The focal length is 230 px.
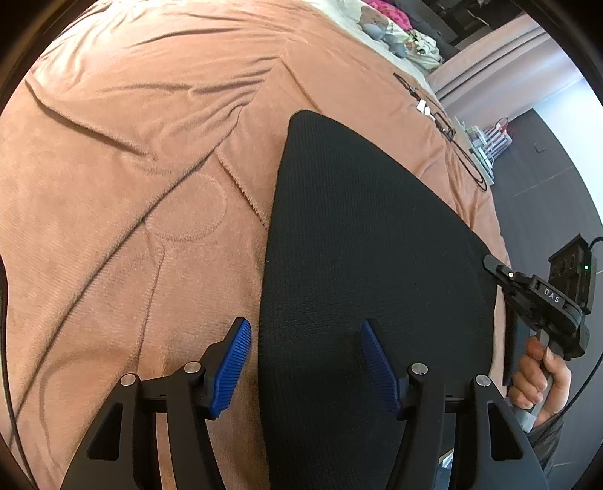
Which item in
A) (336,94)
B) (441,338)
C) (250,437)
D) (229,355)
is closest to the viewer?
(229,355)

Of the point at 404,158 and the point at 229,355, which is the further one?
the point at 404,158

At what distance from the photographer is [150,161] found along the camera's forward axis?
0.394ft

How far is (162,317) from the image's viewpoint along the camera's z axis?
105mm

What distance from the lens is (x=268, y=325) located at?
120 millimetres

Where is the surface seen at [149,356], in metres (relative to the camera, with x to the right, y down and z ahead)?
(-0.081, 0.051, 0.094)

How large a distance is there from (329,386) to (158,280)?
0.112 m

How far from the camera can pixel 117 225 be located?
3.96 inches

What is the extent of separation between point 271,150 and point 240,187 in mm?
50

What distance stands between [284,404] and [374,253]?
11.7cm

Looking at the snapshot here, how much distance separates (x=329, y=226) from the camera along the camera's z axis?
6.05 inches

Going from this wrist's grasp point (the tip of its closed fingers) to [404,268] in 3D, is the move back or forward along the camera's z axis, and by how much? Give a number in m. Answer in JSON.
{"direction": "forward", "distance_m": 0.045}

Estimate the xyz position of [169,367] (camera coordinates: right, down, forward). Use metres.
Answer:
(-0.070, 0.057, 0.098)

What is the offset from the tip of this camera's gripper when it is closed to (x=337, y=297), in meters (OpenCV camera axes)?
(0.022, -0.012, 0.008)

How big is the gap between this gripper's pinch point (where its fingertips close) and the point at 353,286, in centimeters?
4.1

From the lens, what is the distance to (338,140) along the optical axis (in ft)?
0.614

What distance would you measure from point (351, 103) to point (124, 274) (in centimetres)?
32.8

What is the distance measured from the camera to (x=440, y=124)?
48.6 centimetres

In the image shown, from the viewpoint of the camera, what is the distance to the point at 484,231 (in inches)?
16.73

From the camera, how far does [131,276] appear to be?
0.101m

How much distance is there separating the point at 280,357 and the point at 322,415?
0.042m

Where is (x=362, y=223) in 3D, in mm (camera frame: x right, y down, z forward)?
(45, -28, 168)

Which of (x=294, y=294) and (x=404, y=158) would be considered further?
(x=404, y=158)

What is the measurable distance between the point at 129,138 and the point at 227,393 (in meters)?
0.171

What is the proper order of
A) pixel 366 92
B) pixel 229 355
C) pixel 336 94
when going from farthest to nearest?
1. pixel 366 92
2. pixel 336 94
3. pixel 229 355

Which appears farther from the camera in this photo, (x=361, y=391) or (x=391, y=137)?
(x=391, y=137)

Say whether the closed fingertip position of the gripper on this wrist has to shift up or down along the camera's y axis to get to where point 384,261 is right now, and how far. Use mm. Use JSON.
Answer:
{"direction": "up", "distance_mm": 34}
